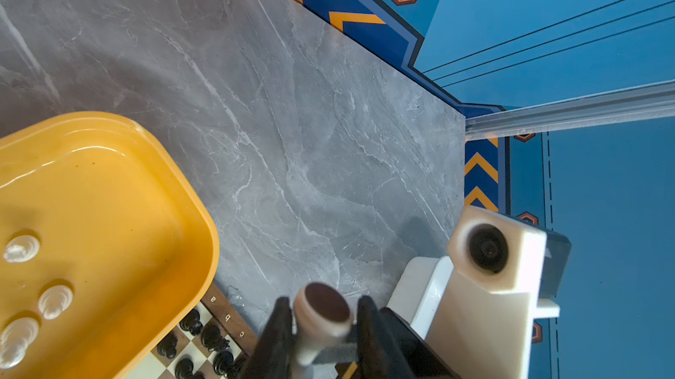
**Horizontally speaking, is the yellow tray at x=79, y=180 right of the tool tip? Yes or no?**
no

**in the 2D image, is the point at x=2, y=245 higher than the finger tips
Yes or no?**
yes

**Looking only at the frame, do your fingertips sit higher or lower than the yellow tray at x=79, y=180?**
lower

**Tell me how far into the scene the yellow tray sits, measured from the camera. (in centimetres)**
24.2 centimetres

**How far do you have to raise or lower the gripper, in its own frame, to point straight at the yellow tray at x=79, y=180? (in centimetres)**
4.2 centimetres down

